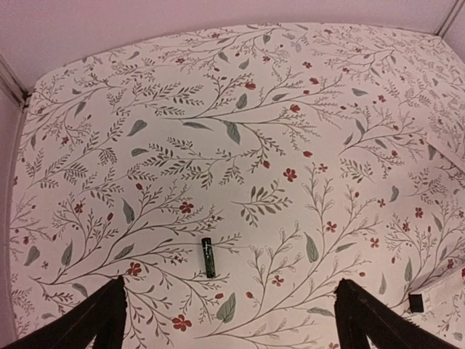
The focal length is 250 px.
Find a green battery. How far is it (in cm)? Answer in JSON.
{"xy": [211, 273], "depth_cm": 23.5}
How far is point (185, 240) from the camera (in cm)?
25.6
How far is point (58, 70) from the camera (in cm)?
37.7
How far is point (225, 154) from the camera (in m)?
0.30
